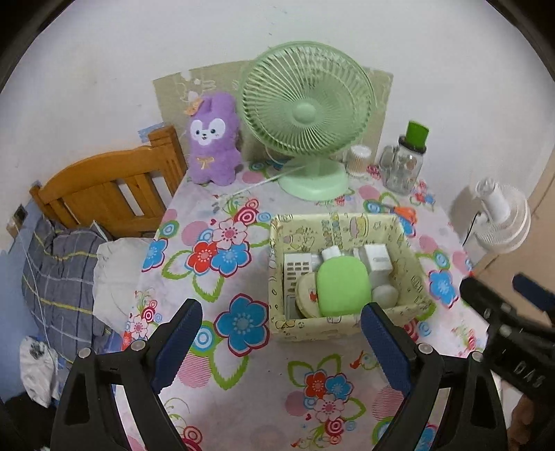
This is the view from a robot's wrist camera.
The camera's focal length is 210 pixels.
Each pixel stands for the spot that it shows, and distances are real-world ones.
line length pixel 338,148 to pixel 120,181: 0.704 meters.
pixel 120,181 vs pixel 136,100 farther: Pixel 120,181.
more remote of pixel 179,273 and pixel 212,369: Pixel 179,273.
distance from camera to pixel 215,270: 0.357 meters.
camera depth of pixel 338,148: 0.341 meters.
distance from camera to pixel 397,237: 0.287 meters.
